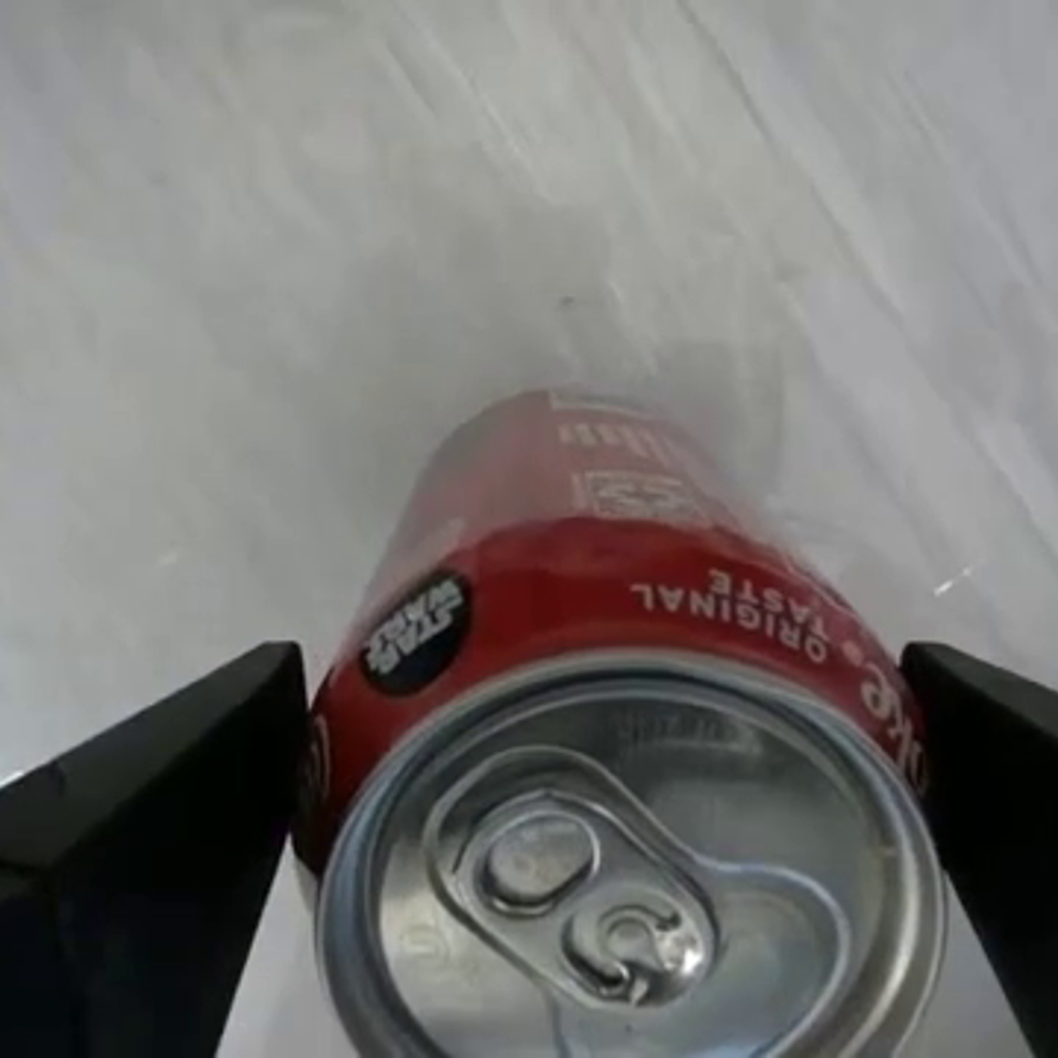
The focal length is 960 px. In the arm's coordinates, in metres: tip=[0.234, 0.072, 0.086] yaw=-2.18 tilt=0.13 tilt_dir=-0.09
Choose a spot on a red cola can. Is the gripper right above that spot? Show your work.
Red cola can: pixel (609, 839)
Spot straight below the gripper: (622, 693)
Offset right in the picture ≈ -0.002 m
Offset up in the picture ≈ -0.003 m
Picture right, in the arm's axes = (cos(yaw), sin(yaw)) = (cos(-2.18), sin(-2.18)) = (-0.572, -0.820)
Picture up, in the arm's axes = (-sin(yaw), cos(yaw)) = (0.820, -0.572)
Move = offset right × picture right + offset up × picture up = -0.002 × (-0.572, -0.820) + (-0.003) × (0.820, -0.572) = (-0.001, 0.003) m
New position = tip + move = (0.234, 0.072) + (-0.001, 0.003) = (0.233, 0.075) m
Length of the move = √((-0.001)² + 0.003²) = 0.003 m
Lined up (within 0.02 m)? 0.003 < 0.02, so yes
